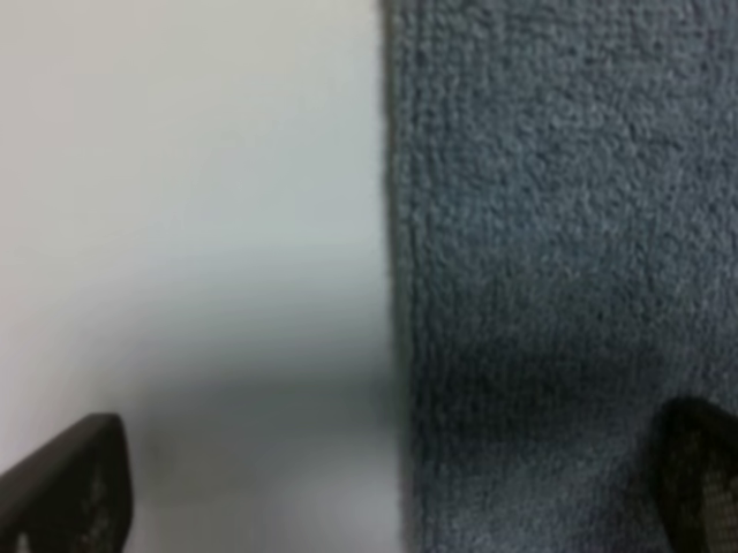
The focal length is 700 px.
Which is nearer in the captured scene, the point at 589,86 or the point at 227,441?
the point at 589,86

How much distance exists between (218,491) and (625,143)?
8.6cm

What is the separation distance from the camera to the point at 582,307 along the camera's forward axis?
107 millimetres

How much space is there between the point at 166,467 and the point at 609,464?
0.07 metres

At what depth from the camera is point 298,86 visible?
9.7 centimetres

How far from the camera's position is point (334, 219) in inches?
4.11

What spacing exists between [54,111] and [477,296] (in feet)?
0.21

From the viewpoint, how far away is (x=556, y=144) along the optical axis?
9.8cm

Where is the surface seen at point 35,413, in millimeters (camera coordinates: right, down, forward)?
(-54, 22, 114)

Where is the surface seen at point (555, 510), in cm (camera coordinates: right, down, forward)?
(3.1, 4.0, 12.1)

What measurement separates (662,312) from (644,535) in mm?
43

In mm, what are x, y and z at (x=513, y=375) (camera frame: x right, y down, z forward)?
(22, 15, 111)

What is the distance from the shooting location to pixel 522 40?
9.3 centimetres

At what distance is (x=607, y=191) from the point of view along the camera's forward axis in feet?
0.33

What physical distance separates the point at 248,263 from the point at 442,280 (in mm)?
29

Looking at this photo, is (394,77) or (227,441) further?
(227,441)

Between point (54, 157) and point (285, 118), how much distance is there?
3.2 centimetres

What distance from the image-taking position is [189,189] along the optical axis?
0.10 meters

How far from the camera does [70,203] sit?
3.98 inches

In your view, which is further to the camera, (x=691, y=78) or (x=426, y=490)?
(x=426, y=490)

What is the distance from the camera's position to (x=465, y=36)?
0.09m
